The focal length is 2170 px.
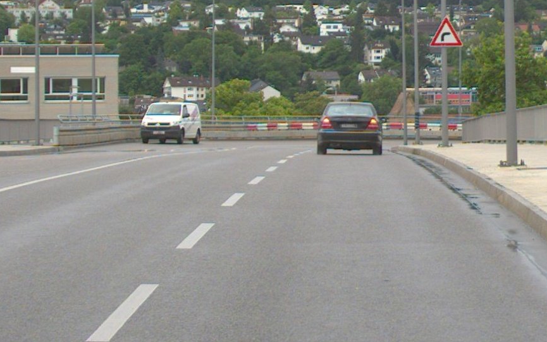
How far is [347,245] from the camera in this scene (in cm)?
1812

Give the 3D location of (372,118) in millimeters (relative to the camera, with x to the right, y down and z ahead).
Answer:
(2512, -1316, 54872)

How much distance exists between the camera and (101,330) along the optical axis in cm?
1250

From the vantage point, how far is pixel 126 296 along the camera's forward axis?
1409 cm

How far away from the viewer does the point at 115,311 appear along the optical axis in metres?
13.4

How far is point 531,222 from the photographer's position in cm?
2068

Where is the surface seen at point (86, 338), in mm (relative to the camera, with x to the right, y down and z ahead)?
(-1040, 926, 12162)

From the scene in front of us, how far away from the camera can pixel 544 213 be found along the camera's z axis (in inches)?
830

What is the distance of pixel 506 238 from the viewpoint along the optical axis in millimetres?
18969

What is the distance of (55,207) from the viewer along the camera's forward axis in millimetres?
21982

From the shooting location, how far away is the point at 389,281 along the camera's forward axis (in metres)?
15.4
